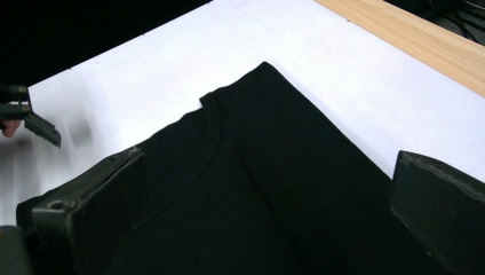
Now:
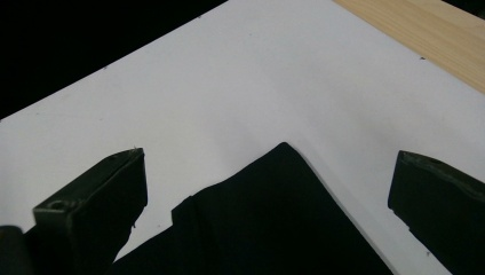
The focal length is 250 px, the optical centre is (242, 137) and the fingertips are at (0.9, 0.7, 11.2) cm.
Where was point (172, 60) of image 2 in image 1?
[191, 28]
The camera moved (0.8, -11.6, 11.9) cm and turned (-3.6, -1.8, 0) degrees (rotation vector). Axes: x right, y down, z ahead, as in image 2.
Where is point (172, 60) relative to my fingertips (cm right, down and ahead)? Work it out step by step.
Same point in image 1: (191, 28)
Lens distortion: small
With the camera's turn undone = (191, 28) rotated by (3.6, 1.8, 0) degrees = (198, 9)
Shift in y = 9 - 60 = -51 px
Pixels from centre = 9 - 137 = -128 px
Depth = (focal length × move down - pixels from centre × move ahead) / shift = (250 × (-11.6) - (-128) × 11.9) / (-51) = (-2900 - (-1523.2)) / (-51) = -1376.8 / (-51) = 27.0 cm
Right of the camera = (x - centre x) × depth / focal length = (172 - 242) × 27.0 / 250 = -7.6 cm
Down from the camera = (y - centre y) × depth / focal length = (60 - 137) × 27.0 / 250 = -8.3 cm
From the fingertips = (right, down, depth) - fingertips = (-7.6, -8.3, 27.0) - (0.9, 0.7, 11.2) = (-8.5, -9.0, 15.8) cm
If I closed now, would that point be between the fingertips? no
